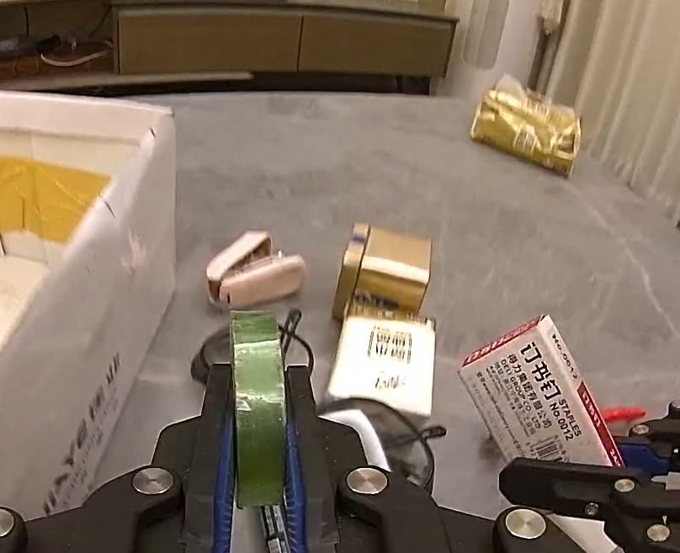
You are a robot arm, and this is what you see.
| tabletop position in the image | [551, 198] |
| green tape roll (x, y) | [257, 408] |
